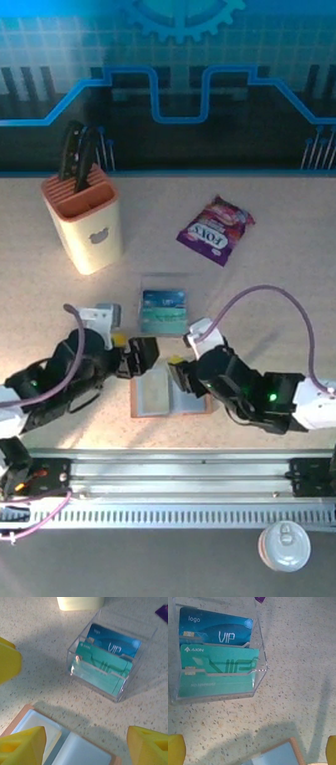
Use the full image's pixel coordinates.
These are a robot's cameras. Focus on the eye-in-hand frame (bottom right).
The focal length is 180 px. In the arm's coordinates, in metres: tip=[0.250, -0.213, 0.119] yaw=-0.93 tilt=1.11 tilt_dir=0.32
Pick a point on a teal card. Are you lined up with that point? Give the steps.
Teal card: pixel (220, 672)
Going straight down, the gripper lands at: (195, 763)
Error right in the picture ≈ 0.004 m
Error up in the picture ≈ 0.091 m
Picture right, in the arm's axes = (cos(yaw), sin(yaw)) = (cos(-0.93), sin(-0.93)) = (0.598, -0.802)
Picture up, in the arm's axes = (-sin(yaw), cos(yaw)) = (0.802, 0.598)
Move = error right × picture right + error up × picture up = 0.004 × (0.598, -0.802) + 0.091 × (0.802, 0.598) = (0.075, 0.051) m
Target = tip + move = (0.250, -0.213) + (0.075, 0.051) = (0.325, -0.162) m
Distance to move = √(0.075² + 0.051²) = 0.091 m
Lined up (within 0.02 m)? 0.091 ≥ 0.02, so no
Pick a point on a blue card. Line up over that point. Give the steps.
Blue card: pixel (215, 629)
Going straight down, the gripper lands at: (195, 763)
Error right in the picture ≈ -0.014 m (measured in the arm's xy plane; from this camera angle, the point appears right of the landing spot)
Error up in the picture ≈ 0.130 m
Picture right, in the arm's axes = (cos(yaw), sin(yaw)) = (cos(-0.93), sin(-0.93)) = (0.598, -0.802)
Picture up, in the arm's axes = (-sin(yaw), cos(yaw)) = (0.802, 0.598)
Move = error right × picture right + error up × picture up = -0.014 × (0.598, -0.802) + 0.130 × (0.802, 0.598) = (0.096, 0.089) m
Target = tip + move = (0.250, -0.213) + (0.096, 0.089) = (0.346, -0.124) m
Distance to move = √(0.096² + 0.089²) = 0.131 m
Already lined up (within 0.02 m)? 0.131 ≥ 0.02, so no
